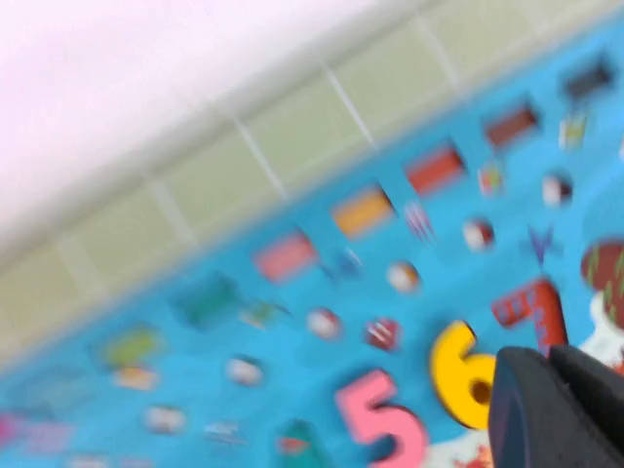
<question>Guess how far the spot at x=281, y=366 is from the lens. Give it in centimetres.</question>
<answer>24.3 centimetres.</answer>
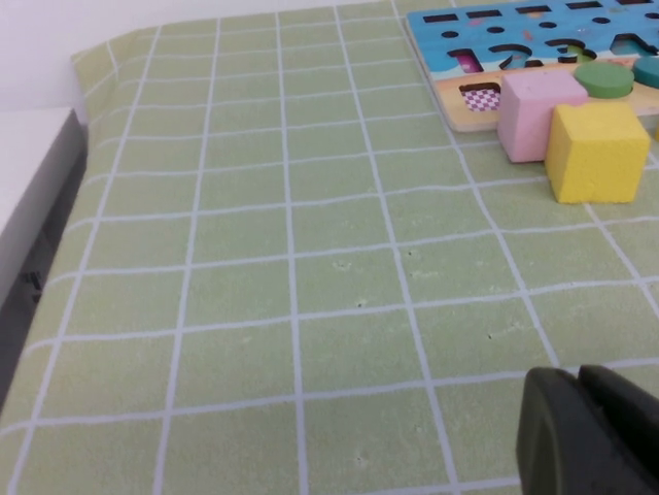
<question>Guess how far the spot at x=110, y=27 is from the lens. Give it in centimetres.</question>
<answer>57.7 centimetres.</answer>
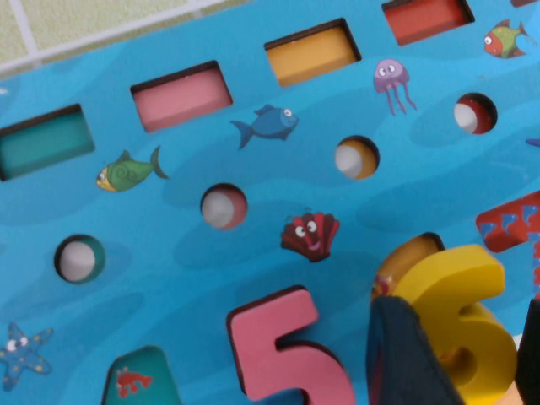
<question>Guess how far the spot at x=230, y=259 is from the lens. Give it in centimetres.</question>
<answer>13.2 centimetres.</answer>
